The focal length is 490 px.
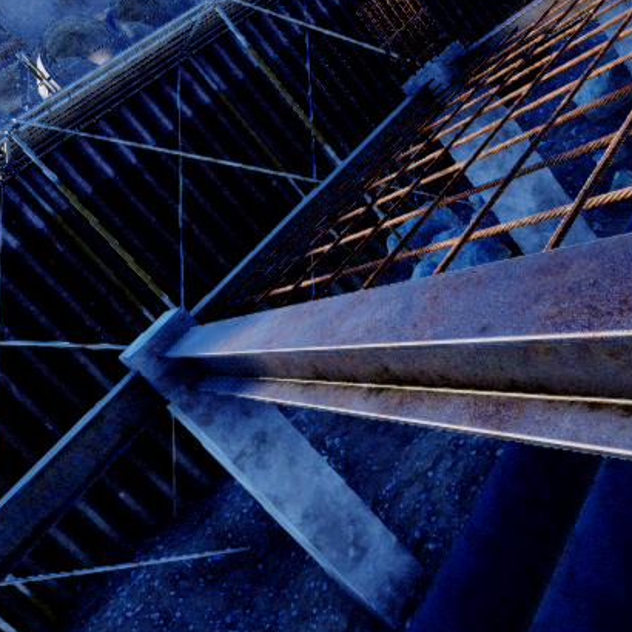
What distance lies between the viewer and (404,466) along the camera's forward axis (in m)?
6.50

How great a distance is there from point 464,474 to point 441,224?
16.7ft

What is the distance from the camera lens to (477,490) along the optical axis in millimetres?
5536

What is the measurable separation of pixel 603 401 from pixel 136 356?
3.32 m

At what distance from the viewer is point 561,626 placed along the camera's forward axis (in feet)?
8.94

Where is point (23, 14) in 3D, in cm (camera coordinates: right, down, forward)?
(-1895, -1955, 2839)

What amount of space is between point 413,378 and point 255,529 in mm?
6148

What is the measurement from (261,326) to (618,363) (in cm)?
166

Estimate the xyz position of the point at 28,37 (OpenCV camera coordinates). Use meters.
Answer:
(-18.60, -18.00, 28.46)

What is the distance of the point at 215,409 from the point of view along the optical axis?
419 centimetres

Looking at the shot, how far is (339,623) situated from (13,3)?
38.0 meters

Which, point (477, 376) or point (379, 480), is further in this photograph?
point (379, 480)

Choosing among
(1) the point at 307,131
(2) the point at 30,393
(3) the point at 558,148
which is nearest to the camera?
(2) the point at 30,393

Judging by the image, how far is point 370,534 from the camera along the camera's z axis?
4.91 metres

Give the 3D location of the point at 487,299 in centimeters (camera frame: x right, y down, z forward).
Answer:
(44, -5, 135)

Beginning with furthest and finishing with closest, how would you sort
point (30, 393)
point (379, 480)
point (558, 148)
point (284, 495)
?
point (558, 148) > point (30, 393) > point (379, 480) > point (284, 495)

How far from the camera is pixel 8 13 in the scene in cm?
2792

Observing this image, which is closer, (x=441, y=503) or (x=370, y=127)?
(x=441, y=503)

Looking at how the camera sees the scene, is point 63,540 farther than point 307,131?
No

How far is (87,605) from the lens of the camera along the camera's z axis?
7124mm

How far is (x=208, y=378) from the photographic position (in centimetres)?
381

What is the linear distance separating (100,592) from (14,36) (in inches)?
1349

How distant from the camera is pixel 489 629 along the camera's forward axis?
12.6 ft
